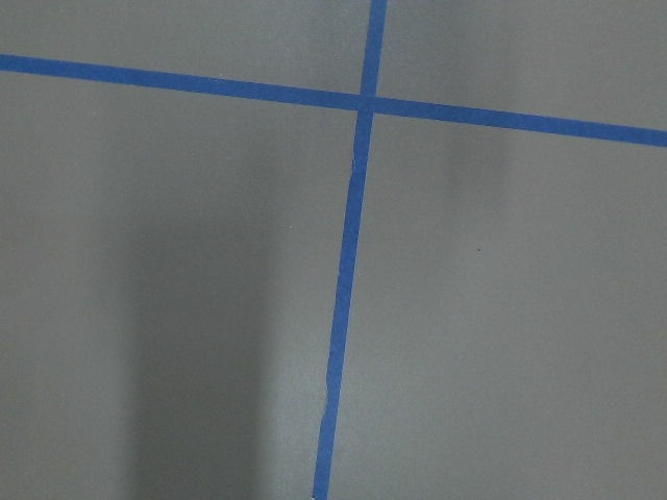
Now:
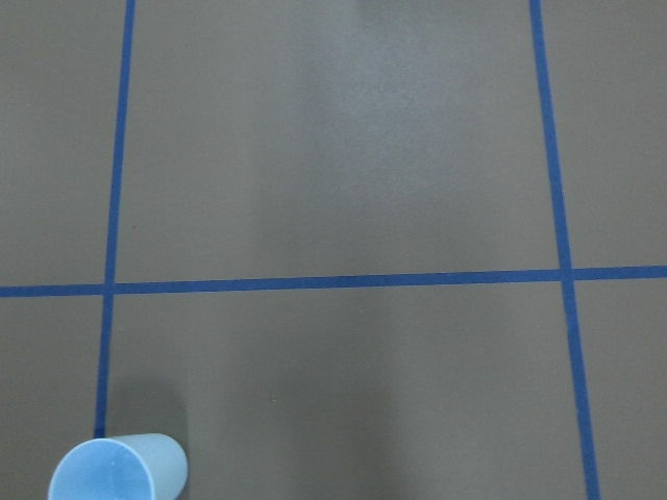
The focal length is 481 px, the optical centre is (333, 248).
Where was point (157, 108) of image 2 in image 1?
out of view
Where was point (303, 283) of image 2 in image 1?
[19, 66]
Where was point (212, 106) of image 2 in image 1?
out of view
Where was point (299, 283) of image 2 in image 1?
[14, 65]
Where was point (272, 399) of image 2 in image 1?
out of view
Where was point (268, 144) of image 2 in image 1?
out of view
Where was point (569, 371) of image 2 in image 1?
[345, 225]
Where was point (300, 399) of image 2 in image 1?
[3, 219]
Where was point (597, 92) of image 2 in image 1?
out of view
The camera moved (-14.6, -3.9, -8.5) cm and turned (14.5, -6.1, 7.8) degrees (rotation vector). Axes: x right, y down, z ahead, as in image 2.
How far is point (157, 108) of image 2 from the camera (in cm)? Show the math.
Same point in image 1: out of view, so can't triangulate
Depth: about 47.1 cm
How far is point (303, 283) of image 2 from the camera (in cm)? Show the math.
Same point in image 1: (19, 66)
Lens distortion: small
With the camera's turn undone = (19, 66) rotated by (-14.5, 6.1, -7.8) degrees = (89, 237)
Disparity in x = 89 - 303 = -214 px
Pixels from centre = 89 - 333 = -244 px
Depth = (focal length * move right - pixels from centre * move ahead) / disparity = (481 * (-14.6) - (-244) * (-8.5)) / (-214) = (-7022.6 - 2074) / (-214) = -9096.6 / (-214) = 42.5 cm
